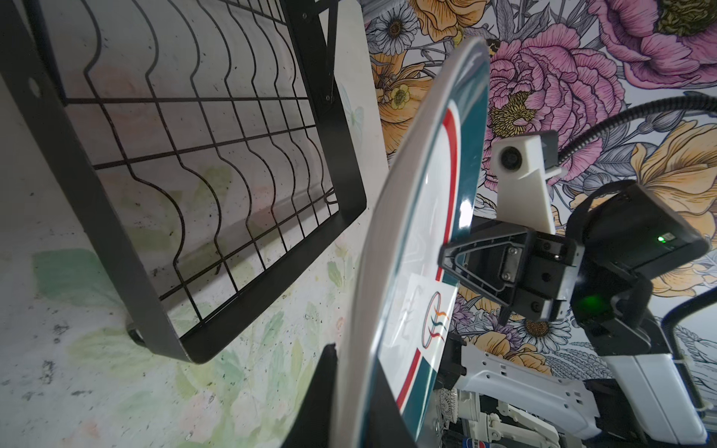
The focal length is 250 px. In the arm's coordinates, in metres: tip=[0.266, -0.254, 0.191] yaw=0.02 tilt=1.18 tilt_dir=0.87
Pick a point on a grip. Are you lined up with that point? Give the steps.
Grip: pixel (454, 251)
Going straight down, the gripper lands at: (139, 333)
Offset right in the picture ≈ 0.121 m
Offset up in the picture ≈ 0.054 m
Picture right, in the arm's axes = (cos(yaw), sin(yaw)) = (cos(0.02), sin(0.02)) = (1.000, 0.020)
Picture up, in the arm's axes = (-sin(yaw), cos(yaw)) = (-0.020, 1.000)
Move = offset right × picture right + offset up × picture up = 0.121 × (1.000, 0.020) + 0.054 × (-0.020, 1.000) = (0.120, 0.056) m
Target = tip + move = (0.266, -0.254) + (0.120, 0.056) = (0.386, -0.198) m
Distance to move = √(0.120² + 0.056²) = 0.132 m
Lined up (within 0.02 m)? 0.132 ≥ 0.02, so no
